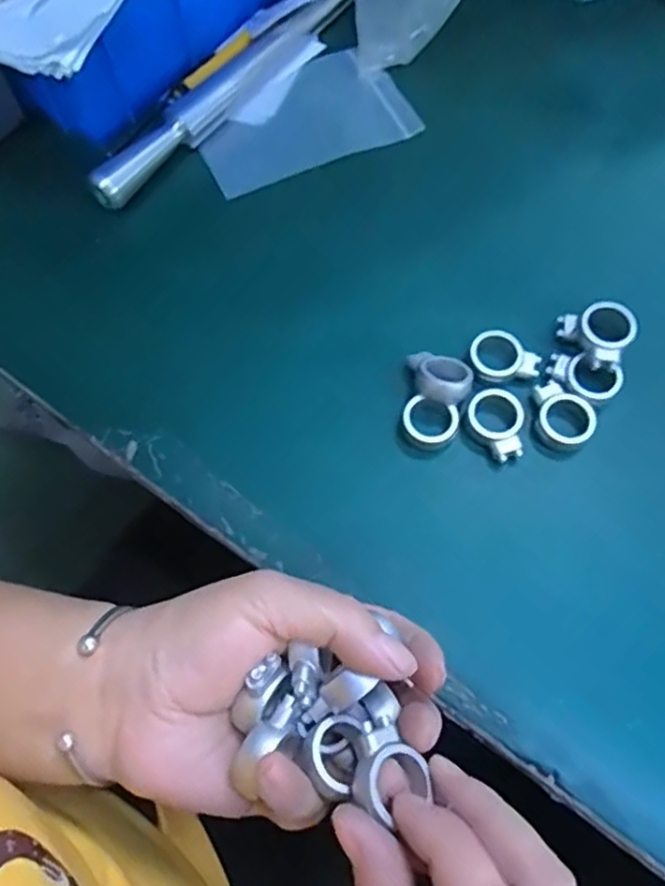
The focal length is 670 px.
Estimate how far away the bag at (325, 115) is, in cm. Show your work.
Endpoints: (200, 155), (398, 88)
Physical size ≈ 12.2 cm
Size in pixels = √((398 − 200)² + (155 − 88)²) = 209 px
Distance = focal length × physical size ÷ size in pixels = 670 × 12.2 ÷ 209 = 39.1 cm
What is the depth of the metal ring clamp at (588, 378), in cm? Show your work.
Endpoints: (547, 365), (621, 389)
Physical size ≈ 3.7 cm
Size in pixels = √((621 − 547)² + (389 − 365)²) = 78 px
Distance = focal length × physical size ÷ size in pixels = 670 × 3.7 ÷ 78 = 31.8 cm
